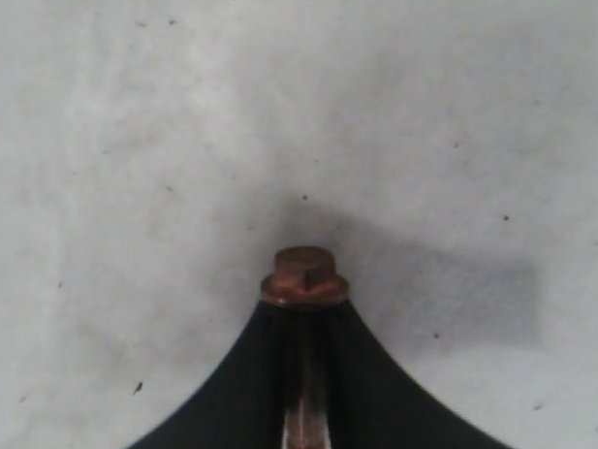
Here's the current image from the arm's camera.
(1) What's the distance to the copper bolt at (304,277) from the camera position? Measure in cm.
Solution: That's 10.7 cm.
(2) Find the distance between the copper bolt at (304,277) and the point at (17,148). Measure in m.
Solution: Roughly 0.079 m in a straight line.
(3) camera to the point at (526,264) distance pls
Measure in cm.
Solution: Maybe 12.5 cm.
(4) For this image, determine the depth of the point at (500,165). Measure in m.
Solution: It's 0.120 m away.
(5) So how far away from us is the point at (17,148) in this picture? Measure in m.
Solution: The camera is 0.120 m from the point at (17,148).
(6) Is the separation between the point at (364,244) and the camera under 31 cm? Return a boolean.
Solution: true
